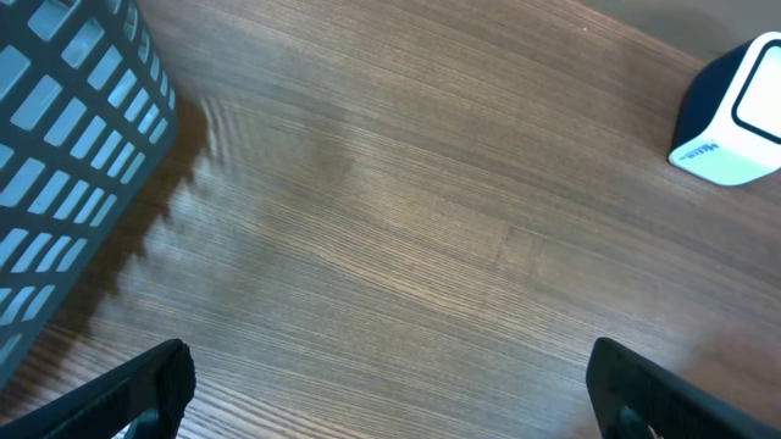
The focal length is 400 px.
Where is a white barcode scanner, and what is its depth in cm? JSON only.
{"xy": [727, 132], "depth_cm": 37.0}
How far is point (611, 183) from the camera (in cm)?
41.0
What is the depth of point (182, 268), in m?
0.33
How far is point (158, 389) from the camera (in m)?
0.08
